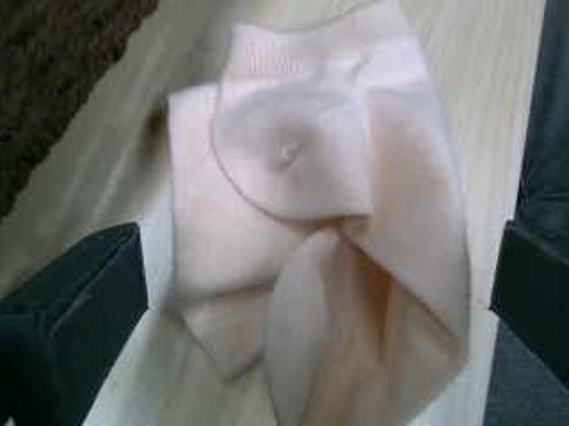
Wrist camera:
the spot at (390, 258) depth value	9.9 centimetres.
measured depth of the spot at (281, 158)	11.9 centimetres.
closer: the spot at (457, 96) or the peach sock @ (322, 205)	The peach sock @ (322, 205).
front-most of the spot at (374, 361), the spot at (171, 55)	The spot at (374, 361).
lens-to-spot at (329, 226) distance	11.4 centimetres.
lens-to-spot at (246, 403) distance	12.4 centimetres.
